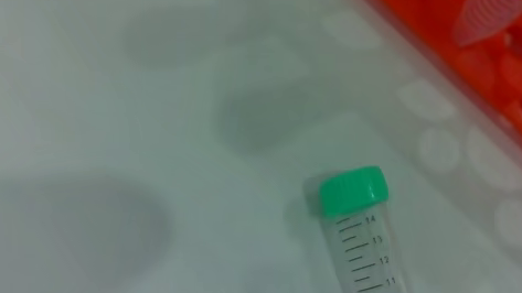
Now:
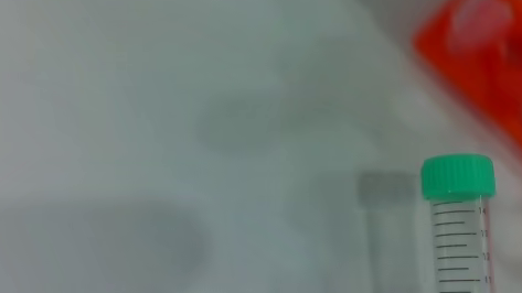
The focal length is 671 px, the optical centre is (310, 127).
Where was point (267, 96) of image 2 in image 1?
[200, 15]
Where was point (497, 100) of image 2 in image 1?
[431, 23]
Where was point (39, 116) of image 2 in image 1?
out of view
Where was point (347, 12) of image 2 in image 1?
out of view
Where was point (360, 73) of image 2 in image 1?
out of view
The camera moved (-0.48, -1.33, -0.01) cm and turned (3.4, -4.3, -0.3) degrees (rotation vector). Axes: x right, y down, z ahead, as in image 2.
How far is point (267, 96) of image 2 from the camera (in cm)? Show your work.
In image 1: (200, 15)
Lens distortion: small
With the camera's turn undone = (200, 15) rotated by (-3.4, 4.3, 0.3) degrees = (252, 56)
Parallax in y = 56 − 96 = -40 px
Pixels from centre = 56 − 127 = -71 px
Depth = (focal length × move down − pixels from centre × move ahead) / parallax = (671 × (-1.33) − (-71) × (-0.01)) / (-40) = (-892.43 − 0.71) / (-40) = -893.14 / (-40) = 22.3 cm
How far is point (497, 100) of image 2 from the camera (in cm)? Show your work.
In image 1: (431, 23)
Lens distortion: small
With the camera's turn undone = (431, 23) rotated by (-3.4, 4.3, 0.3) degrees = (483, 63)
Parallax in y = 63 − 100 = -37 px
Pixels from centre = 63 − 127 = -64 px
Depth = (focal length × move down − pixels from centre × move ahead) / parallax = (671 × (-1.33) − (-64) × (-0.01)) / (-37) = (-892.43 − 0.64) / (-37) = -893.07 / (-37) = 24.1 cm
